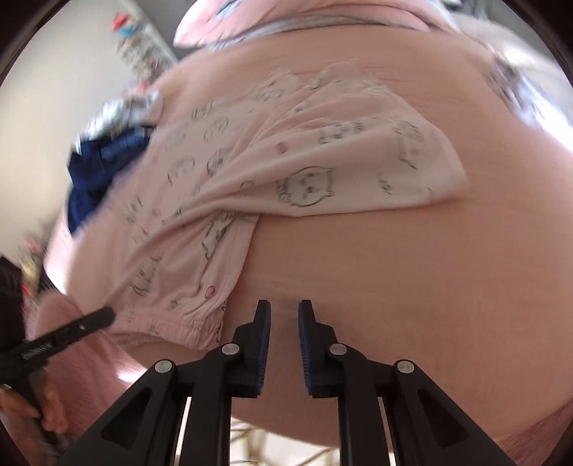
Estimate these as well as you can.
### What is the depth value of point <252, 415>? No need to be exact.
approximately 4 inches

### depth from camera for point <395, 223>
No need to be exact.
approximately 5 inches

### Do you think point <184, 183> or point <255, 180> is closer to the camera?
point <255, 180>

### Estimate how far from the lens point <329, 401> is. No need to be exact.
approximately 4 inches

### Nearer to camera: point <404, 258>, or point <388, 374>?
point <388, 374>

